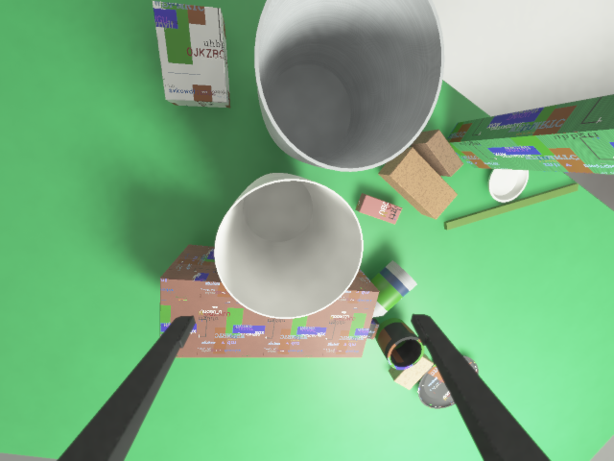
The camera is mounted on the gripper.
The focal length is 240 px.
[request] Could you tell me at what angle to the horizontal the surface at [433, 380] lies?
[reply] About 0°.
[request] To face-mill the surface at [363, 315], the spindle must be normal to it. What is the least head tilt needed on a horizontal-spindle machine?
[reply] About 90°.
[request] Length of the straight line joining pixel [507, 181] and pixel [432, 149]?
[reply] About 17 cm.
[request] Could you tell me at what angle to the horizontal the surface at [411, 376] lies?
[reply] About 0°.
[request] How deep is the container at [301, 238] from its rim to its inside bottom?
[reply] About 16 cm.
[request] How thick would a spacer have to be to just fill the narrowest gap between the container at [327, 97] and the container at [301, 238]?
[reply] About 1 cm.
